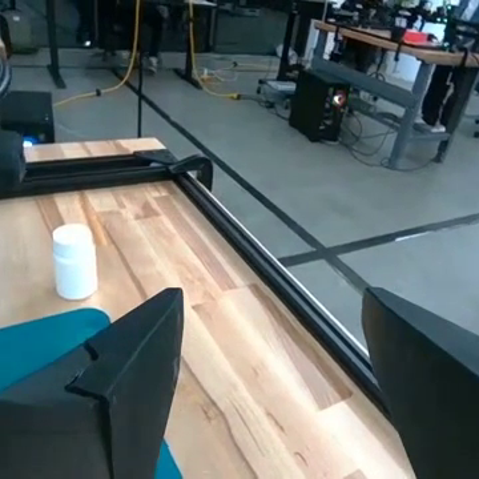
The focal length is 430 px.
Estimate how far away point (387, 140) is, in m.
3.79
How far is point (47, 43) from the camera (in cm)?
468.5
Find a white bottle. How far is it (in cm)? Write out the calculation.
Position in the image: (75, 253)
Opposite edges: (72, 223), (77, 299)
Size in the image = √((77 - 72)² + (299 - 223)²) = 76 px
Physical size ≈ 7.8 cm
Depth = focal length · physical size / size in the image = 430 · 7.8 / 76 = 44.1 cm
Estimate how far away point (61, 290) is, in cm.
43.9
